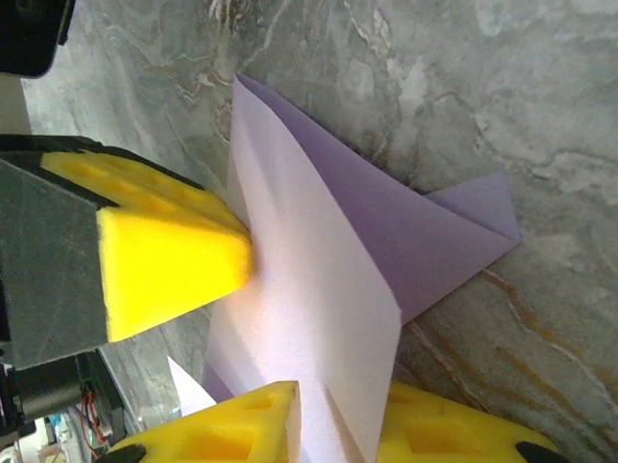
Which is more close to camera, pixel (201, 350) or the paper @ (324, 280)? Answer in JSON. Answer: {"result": "paper @ (324, 280)"}
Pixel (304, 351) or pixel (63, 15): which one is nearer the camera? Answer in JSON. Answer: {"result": "pixel (304, 351)"}
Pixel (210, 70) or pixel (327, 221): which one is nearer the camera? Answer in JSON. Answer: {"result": "pixel (327, 221)"}
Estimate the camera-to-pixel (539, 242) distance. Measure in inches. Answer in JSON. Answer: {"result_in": 2.4}
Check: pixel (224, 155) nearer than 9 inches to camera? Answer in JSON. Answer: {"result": true}
